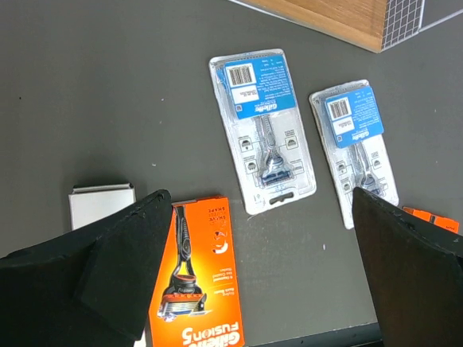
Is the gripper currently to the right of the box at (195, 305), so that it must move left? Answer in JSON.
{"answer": true}

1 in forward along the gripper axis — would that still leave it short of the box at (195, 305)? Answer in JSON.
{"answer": false}

